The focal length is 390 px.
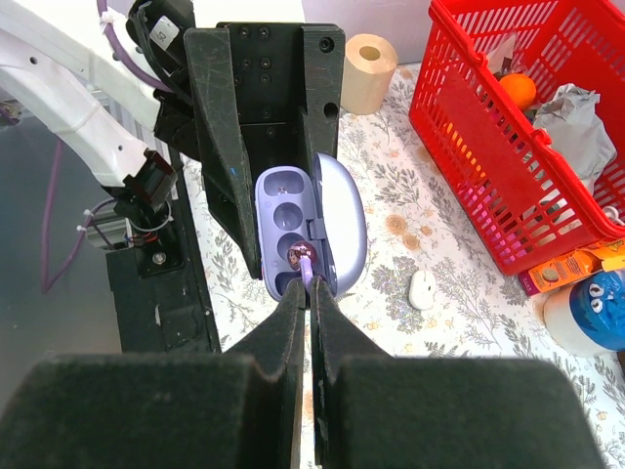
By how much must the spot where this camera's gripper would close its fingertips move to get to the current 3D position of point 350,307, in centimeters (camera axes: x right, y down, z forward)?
(6.0, 8.8, 45.3)

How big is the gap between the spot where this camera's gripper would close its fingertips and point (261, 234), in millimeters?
38

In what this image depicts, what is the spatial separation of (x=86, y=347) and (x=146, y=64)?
1.353 ft

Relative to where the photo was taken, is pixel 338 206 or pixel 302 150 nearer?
pixel 338 206

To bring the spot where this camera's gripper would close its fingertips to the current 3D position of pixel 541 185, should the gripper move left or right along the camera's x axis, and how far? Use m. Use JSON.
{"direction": "right", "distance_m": 0.309}

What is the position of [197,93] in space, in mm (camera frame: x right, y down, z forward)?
(-56, -71, 186)

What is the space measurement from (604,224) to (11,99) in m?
0.954

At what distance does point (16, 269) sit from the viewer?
57.0cm

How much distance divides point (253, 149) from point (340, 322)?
155mm

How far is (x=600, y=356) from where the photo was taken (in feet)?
2.013

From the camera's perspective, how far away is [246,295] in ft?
1.940

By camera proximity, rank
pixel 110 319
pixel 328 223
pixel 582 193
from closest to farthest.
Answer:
pixel 328 223
pixel 582 193
pixel 110 319

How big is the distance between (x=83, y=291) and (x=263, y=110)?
492 millimetres

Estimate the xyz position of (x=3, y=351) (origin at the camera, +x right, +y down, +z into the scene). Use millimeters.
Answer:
(-423, 154, 519)

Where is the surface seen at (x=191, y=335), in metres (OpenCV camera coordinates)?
(-0.177, 0.141, 0.559)

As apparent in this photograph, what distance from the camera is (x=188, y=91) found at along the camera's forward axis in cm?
29.6

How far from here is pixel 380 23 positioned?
81.5 centimetres

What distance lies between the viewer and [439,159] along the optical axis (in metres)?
0.732

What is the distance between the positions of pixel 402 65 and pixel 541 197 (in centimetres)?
50.0

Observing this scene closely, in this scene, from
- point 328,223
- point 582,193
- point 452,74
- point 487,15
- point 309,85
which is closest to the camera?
point 328,223

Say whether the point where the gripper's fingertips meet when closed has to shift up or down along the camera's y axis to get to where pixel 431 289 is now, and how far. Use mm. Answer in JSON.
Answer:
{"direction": "down", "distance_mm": 61}

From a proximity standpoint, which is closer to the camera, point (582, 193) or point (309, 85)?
point (309, 85)

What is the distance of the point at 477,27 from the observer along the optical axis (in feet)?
2.182

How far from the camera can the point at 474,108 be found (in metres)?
0.588

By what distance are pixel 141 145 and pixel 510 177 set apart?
521mm

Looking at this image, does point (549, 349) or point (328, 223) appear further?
point (549, 349)

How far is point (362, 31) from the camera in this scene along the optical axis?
32.21 inches
